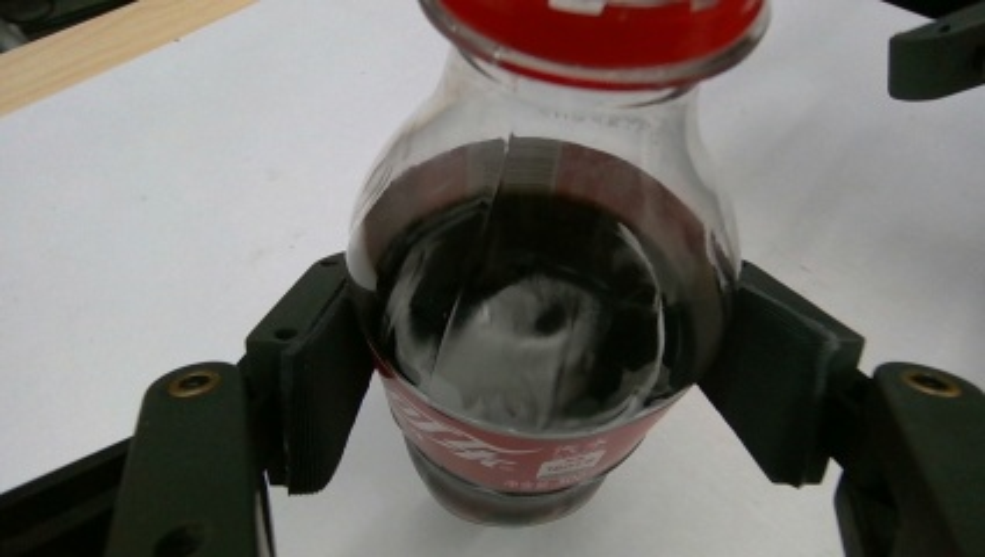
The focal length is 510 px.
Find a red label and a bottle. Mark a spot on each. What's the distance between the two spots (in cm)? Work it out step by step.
Red label: pixel (512, 463), depth ≈ 8.4 cm
Bottle: pixel (542, 256), depth ≈ 6.8 cm
Offset in the image plane ≈ 3.4 cm
Depth offset = 8.4 − 6.8 = 1.6 cm
Straight-line distance = √(offset in the image plane² + depth offset²) = √(3.4² + 1.6²) = 3.8 cm
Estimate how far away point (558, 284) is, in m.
0.07
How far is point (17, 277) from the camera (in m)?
0.23
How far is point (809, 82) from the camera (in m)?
0.32
